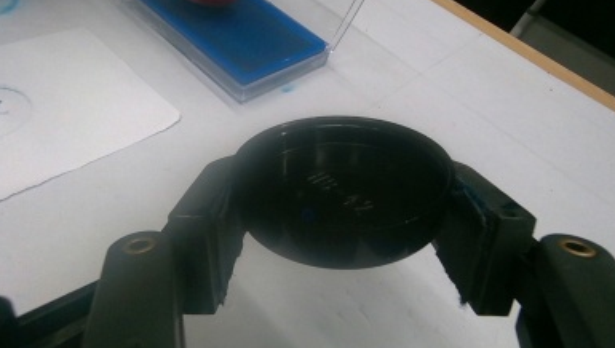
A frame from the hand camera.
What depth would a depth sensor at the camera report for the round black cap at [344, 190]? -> Close to 84 millimeters.
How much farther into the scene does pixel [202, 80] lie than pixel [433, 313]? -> The gap is 61 millimeters.
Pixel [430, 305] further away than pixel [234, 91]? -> no
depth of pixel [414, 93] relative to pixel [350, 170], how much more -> By about 186 millimeters.
